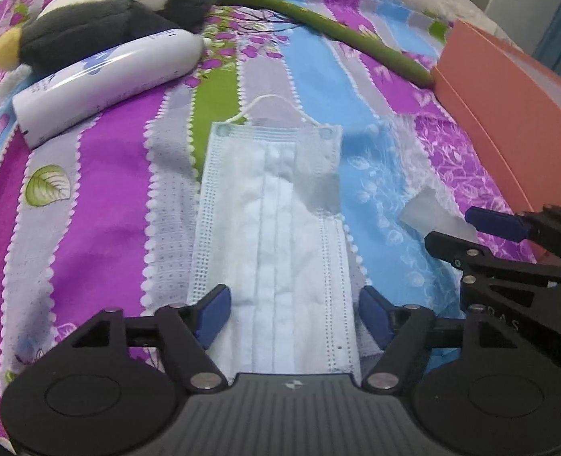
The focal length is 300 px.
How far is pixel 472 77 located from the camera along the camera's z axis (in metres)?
0.273

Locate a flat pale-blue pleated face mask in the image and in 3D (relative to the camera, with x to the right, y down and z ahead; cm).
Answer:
(276, 226), at (-0.2, -0.1, 18.8)

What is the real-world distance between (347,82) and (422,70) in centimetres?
13.4

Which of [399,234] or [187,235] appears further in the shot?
[399,234]

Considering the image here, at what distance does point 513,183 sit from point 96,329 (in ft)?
1.078

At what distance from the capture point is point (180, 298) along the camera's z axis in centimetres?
16.0

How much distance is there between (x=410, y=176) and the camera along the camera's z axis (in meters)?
0.246

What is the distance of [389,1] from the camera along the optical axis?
50.1cm

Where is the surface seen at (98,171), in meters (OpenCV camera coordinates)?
(-0.140, -0.043, 0.198)

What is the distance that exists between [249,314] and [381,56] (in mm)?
387

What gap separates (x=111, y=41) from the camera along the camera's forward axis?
254 mm

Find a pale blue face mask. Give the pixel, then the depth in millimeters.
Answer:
(274, 247), 182 millimeters

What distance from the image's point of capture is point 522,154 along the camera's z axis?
212 millimetres

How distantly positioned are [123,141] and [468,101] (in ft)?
1.204

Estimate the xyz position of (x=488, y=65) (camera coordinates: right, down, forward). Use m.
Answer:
(0.231, -0.183, 0.240)

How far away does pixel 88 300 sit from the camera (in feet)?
0.488

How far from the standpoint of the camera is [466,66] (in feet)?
0.915

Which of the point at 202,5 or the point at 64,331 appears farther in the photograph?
the point at 202,5
